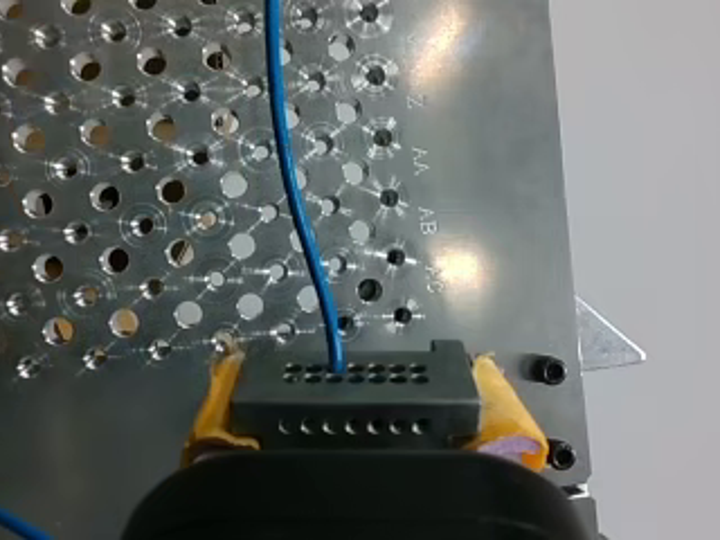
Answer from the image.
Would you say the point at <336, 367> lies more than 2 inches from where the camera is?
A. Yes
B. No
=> A
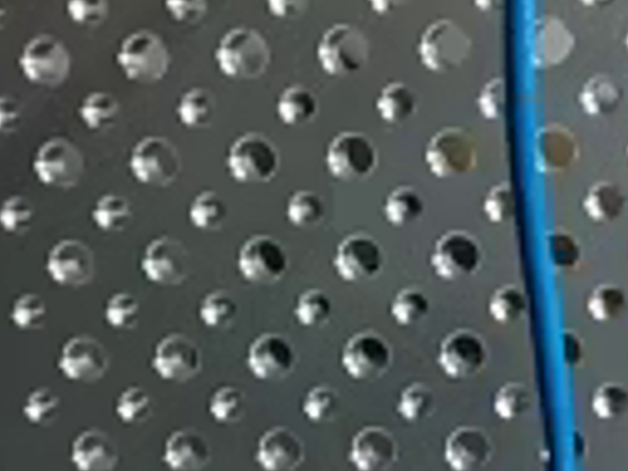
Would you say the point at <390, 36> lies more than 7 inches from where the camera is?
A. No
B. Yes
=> B
